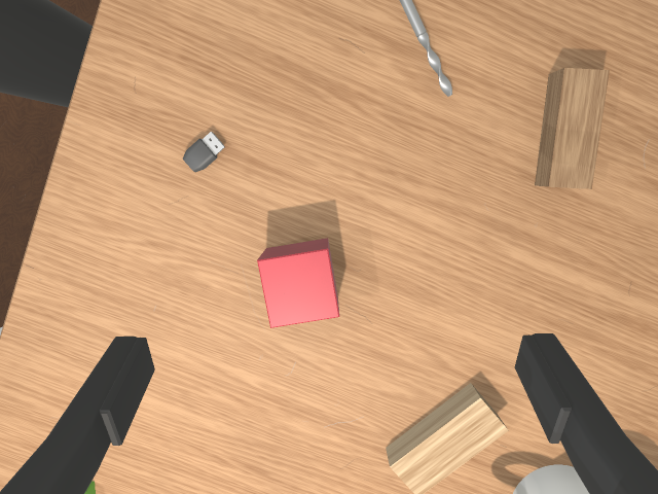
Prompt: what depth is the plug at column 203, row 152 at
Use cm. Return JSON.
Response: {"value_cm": 32.8}

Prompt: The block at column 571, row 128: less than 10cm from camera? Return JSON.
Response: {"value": false}

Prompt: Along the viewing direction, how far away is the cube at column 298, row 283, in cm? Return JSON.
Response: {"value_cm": 30.6}

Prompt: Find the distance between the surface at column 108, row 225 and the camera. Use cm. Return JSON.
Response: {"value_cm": 34.7}

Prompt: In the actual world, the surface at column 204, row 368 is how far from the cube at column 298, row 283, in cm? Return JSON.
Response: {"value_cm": 12.2}

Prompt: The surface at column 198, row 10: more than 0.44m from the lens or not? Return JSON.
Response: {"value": false}

